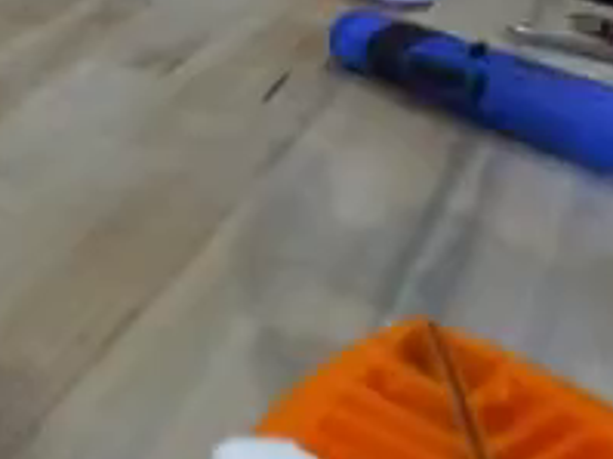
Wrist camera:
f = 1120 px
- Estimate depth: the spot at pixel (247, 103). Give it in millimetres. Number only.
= 656
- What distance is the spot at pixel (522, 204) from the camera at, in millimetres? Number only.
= 623
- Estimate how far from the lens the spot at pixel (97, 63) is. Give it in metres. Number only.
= 0.661
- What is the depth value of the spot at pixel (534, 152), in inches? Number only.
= 26.8
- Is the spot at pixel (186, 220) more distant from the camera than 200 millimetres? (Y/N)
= Y
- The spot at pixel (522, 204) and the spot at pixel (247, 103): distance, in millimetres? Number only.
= 164
